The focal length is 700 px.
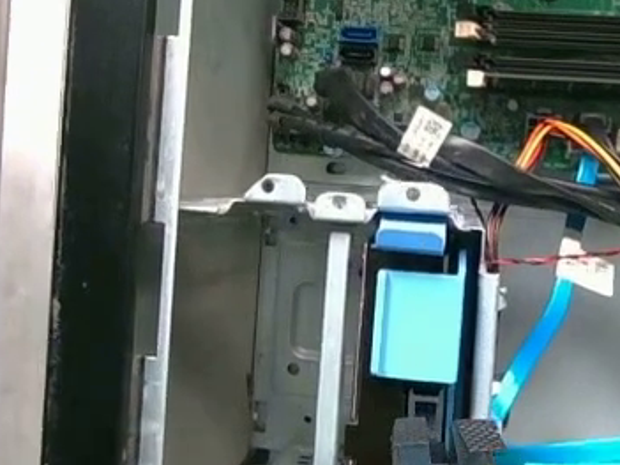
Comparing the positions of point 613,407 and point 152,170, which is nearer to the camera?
point 152,170

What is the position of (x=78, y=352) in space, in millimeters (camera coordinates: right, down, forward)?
(-53, 27, 171)

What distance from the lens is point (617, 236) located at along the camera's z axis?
0.259 meters

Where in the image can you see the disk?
[415,324]

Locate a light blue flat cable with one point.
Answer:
(613,462)

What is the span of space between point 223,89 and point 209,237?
55 mm

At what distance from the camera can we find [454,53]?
0.296m

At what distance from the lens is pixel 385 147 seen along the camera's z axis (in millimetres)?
250

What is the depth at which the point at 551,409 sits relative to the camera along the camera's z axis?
0.318 metres

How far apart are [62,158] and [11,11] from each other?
0.240 metres

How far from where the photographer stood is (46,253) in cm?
37.1

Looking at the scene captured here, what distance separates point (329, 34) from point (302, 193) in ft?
0.523

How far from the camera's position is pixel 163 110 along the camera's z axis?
0.170 m

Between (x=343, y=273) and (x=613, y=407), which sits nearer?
(x=343, y=273)

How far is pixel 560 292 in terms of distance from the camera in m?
0.246

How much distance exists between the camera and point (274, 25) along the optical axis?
0.305 m

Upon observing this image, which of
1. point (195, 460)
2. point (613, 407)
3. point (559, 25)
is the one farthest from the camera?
point (613, 407)

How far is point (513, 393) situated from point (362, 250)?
0.108 m

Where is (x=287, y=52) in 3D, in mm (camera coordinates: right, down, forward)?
(-10, -79, 307)
